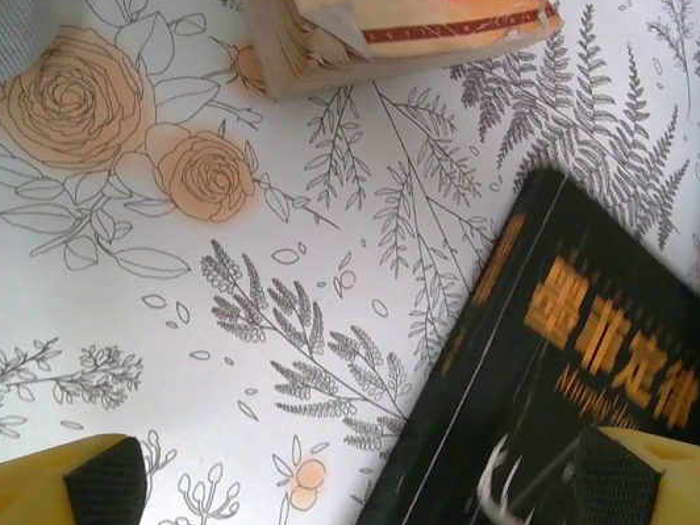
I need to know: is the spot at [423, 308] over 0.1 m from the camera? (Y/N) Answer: Y
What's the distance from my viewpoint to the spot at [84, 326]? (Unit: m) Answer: Close to 0.141 m.
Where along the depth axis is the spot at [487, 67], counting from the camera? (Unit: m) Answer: Its depth is about 0.198 m.
